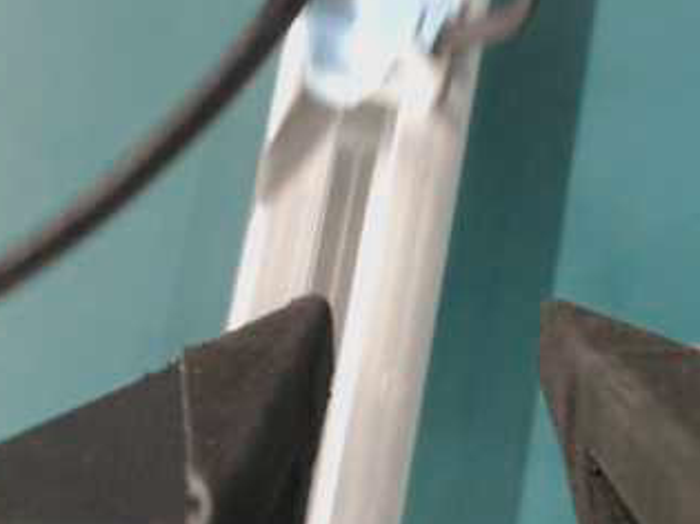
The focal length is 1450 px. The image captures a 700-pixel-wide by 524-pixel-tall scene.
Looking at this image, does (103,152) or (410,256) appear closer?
(410,256)

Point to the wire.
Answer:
[130,178]

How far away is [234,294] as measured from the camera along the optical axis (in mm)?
218

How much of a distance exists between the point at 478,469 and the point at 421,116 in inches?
2.34

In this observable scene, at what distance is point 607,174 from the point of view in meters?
0.247

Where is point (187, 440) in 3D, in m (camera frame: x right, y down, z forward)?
(-0.011, 0.012, 0.095)

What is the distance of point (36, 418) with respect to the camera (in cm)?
23.0

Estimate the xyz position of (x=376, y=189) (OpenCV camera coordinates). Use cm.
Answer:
(0.4, -1.1, 21.6)

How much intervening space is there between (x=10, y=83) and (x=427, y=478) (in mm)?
95

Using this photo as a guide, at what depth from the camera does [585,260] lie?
9.57 inches

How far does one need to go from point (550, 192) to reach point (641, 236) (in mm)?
17

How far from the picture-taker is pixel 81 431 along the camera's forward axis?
3.83 inches

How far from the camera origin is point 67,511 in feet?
0.267

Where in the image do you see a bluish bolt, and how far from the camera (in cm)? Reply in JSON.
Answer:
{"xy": [378, 25], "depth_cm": 21.0}

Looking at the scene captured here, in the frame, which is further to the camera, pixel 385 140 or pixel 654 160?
pixel 654 160

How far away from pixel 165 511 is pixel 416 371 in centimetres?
12.9

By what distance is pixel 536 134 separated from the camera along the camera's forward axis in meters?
0.248

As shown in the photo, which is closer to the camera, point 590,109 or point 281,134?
point 281,134

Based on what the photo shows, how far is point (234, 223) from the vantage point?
0.786 ft
